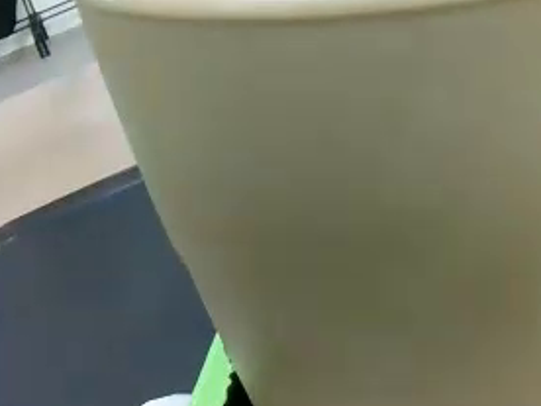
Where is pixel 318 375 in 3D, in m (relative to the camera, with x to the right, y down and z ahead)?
(0.006, 0.022, 0.089)

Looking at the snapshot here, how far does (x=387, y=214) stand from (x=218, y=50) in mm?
22

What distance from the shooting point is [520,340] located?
0.080 metres

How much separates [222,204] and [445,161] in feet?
0.077

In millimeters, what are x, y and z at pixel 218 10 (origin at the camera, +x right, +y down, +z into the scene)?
(-5, -15, 57)

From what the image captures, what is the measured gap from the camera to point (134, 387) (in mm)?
520

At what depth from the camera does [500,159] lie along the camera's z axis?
62 mm

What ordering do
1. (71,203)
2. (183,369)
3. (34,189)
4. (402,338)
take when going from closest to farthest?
(402,338)
(183,369)
(71,203)
(34,189)

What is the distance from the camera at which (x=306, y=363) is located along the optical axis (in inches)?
3.46

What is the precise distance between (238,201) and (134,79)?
0.051 ft

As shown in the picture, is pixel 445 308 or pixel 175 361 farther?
pixel 175 361

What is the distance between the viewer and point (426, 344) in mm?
80

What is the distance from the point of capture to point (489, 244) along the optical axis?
69mm

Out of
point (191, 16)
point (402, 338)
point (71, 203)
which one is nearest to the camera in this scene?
point (191, 16)

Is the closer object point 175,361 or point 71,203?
point 175,361

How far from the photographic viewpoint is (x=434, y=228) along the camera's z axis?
2.64 inches

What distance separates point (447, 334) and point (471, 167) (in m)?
0.024

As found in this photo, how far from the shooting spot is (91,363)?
55.3 cm

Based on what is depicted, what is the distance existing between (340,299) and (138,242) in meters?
0.608

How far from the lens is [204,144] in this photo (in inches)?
2.66

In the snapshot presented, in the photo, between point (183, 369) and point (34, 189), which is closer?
point (183, 369)

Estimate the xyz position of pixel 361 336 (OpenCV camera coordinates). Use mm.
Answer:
(10, 15, 80)
